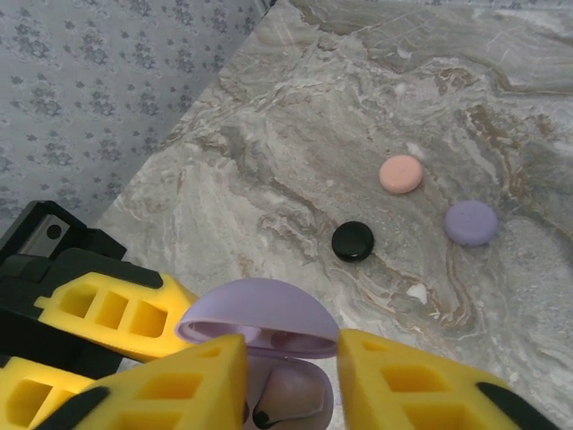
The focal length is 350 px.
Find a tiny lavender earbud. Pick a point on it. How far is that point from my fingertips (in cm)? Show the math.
Where the fingertips would meet: pixel (291, 347), depth ≈ 9.3 cm
Tiny lavender earbud: pixel (293, 394), depth ≈ 9.6 cm
Ahead = object depth - fingertip depth = 9.6 - 9.3 = 0.3 cm
Right of the fingertips ≈ 0.0 cm
Down from the fingertips ≈ 1.4 cm
Total distance = sqrt(ahead^2 + right^2 + down^2) = sqrt(0.3^2 + 0.0^2 + 1.4^2) = 1.4 cm
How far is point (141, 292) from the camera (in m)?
0.114
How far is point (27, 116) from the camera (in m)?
0.543
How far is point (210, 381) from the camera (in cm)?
6.6
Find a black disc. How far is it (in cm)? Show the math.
Position in the image: (353, 237)
Edges: (331, 241), (373, 241)
Apparent size = 373 - 331 = 42 px
True size ≈ 4.7 cm
Depth = focal length * true size / apparent size = 350 * 4.7 / 42 = 39.2 cm
